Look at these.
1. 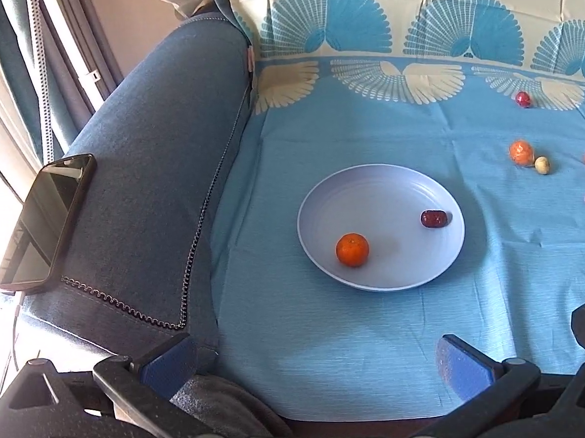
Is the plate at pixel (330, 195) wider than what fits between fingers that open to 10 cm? yes
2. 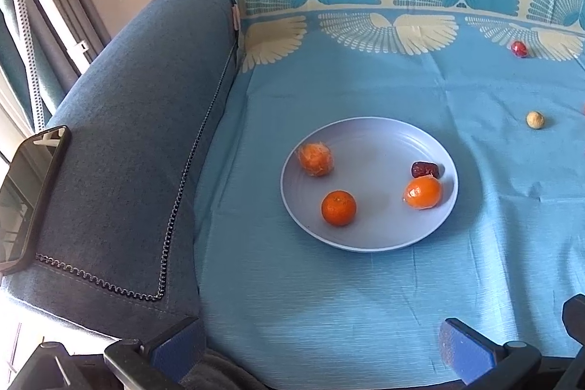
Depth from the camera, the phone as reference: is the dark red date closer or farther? farther
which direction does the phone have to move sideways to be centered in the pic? right
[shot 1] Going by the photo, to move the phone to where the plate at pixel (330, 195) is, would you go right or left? right
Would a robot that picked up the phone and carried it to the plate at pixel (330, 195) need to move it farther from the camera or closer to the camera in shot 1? farther
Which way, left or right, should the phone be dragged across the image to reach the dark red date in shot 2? right
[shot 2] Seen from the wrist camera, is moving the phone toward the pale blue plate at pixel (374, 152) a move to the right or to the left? right
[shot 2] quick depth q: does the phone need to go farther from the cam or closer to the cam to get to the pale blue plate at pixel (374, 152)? farther
